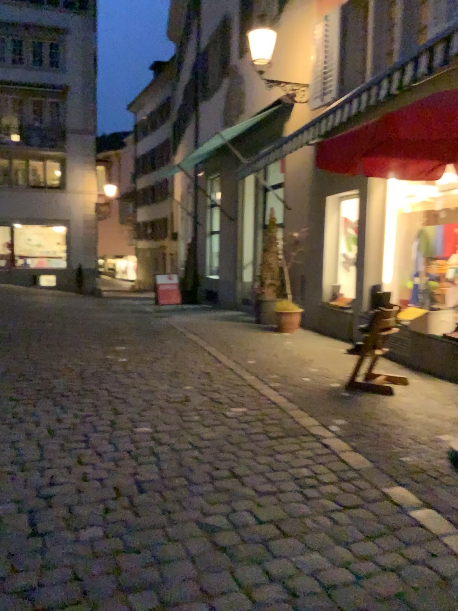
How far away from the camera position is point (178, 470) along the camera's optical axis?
300 centimetres

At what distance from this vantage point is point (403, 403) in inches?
167

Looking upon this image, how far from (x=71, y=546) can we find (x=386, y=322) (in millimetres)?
3390

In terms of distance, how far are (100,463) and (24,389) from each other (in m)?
1.80

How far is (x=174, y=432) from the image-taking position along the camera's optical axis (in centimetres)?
364

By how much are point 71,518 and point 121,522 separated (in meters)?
0.25

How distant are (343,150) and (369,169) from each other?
0.95 metres

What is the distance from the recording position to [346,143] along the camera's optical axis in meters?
2.89

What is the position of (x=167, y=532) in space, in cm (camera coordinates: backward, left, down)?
(-233, 28, 107)

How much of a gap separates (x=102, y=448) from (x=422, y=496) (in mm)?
1925

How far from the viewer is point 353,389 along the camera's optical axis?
4.67 metres

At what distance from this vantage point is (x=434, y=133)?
2.31 meters

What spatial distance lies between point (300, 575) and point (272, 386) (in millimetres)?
2816

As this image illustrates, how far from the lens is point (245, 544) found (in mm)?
2250

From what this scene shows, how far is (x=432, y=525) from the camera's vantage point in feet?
8.00

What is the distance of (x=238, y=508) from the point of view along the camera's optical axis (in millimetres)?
2562

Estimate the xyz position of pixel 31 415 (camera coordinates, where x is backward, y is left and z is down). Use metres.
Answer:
(-3.85, 1.49, 0.88)

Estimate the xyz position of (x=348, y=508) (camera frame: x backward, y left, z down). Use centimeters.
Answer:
(-259, -61, 107)

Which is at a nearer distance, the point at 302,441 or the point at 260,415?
the point at 302,441
